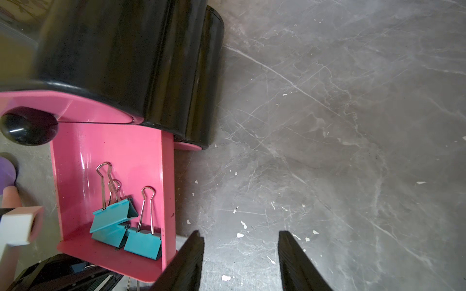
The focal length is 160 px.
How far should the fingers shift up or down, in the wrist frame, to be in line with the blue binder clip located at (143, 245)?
Roughly 4.3 inches down.
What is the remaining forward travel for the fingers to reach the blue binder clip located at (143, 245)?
2.7 inches or so.
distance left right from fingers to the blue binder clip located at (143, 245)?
From here, 4.7 inches left.
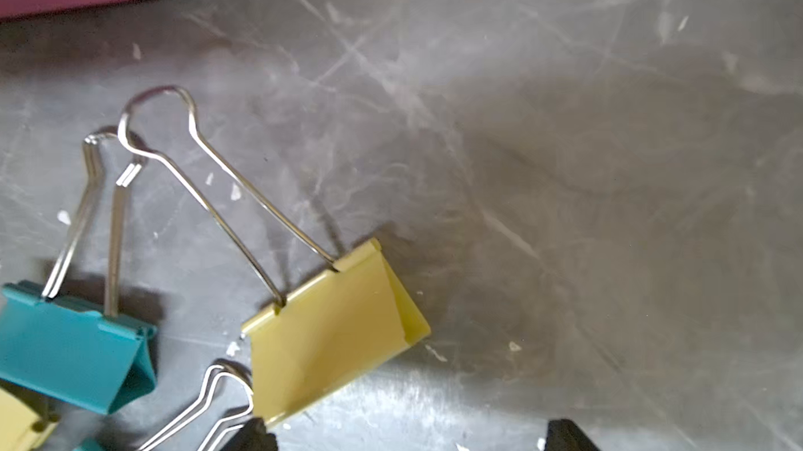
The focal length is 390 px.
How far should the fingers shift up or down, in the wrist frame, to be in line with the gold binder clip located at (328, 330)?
Roughly 0.4 inches up.
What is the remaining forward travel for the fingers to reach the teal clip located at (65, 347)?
1.2 inches or so.
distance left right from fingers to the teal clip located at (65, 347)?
From here, 4.3 inches left.
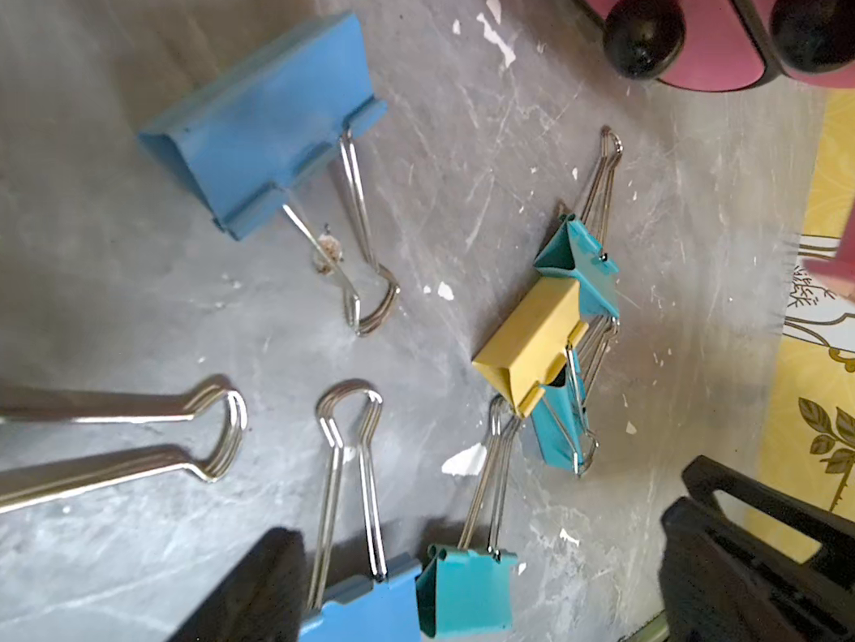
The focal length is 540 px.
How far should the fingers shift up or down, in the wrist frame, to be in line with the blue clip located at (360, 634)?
Roughly 3.0 inches down.
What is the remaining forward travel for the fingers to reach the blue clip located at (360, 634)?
1.2 inches or so.
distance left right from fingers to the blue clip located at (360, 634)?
From here, 1.3 inches left.
